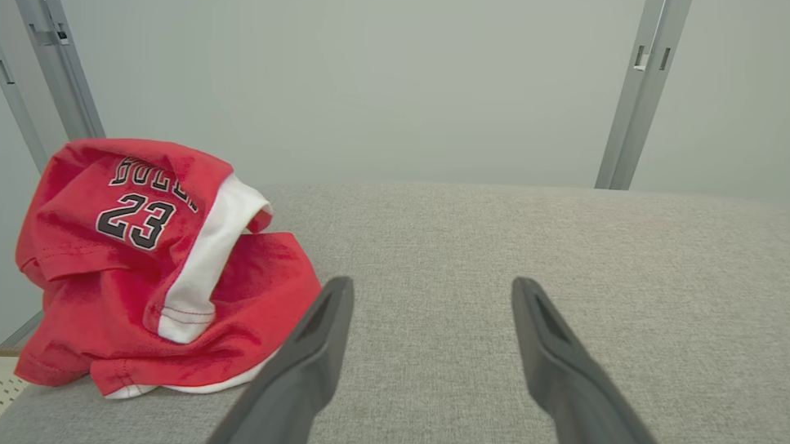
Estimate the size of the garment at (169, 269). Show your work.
True size: about 17.6 cm
Edges: (19, 268), (313, 270)
Size in pixels = sqrt((313 - 19)^2 + (270 - 268)^2) = 294 px
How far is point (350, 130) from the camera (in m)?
0.741
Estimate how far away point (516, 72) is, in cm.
67.4
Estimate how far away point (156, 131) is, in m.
0.750
